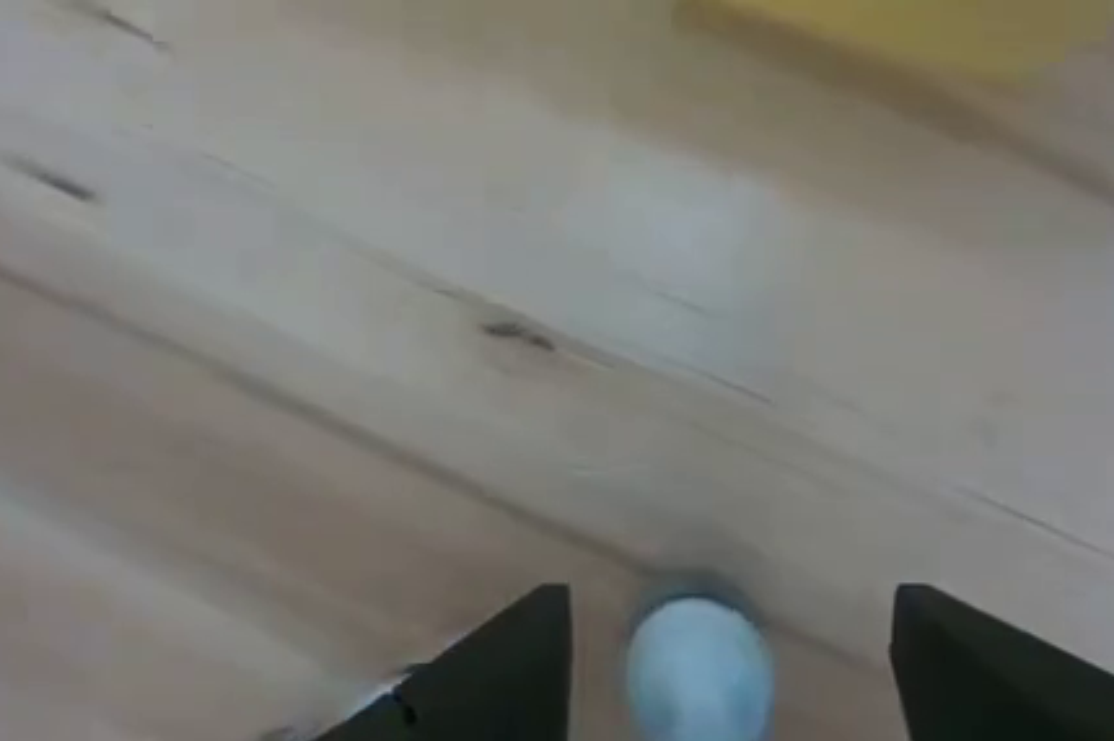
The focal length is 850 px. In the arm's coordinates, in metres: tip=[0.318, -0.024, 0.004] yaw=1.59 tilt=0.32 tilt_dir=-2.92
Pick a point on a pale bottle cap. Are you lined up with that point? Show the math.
Pale bottle cap: at (695, 680)
Going straight down, the gripper lands at: (732, 605)
Error right in the picture ≈ -0.005 m
Error up in the picture ≈ -0.009 m
Picture right, in the arm's axes = (cos(yaw), sin(yaw)) = (cos(1.59), sin(1.59)) = (-0.019, 1.000)
Picture up, in the arm's axes = (-sin(yaw), cos(yaw)) = (-1.000, -0.019)
Move = error right * picture right + error up * picture up = -0.005 * (-0.019, 1.000) + (-0.009) * (-1.000, -0.019) = (0.009, -0.005) m
Target = tip + move = (0.318, -0.024) + (0.009, -0.005) = (0.327, -0.029) m
Distance to move = sqrt(0.009^2 + (-0.005)^2) = 0.010 m
Lined up (within 0.02 m)? 0.010 < 0.02, so yes
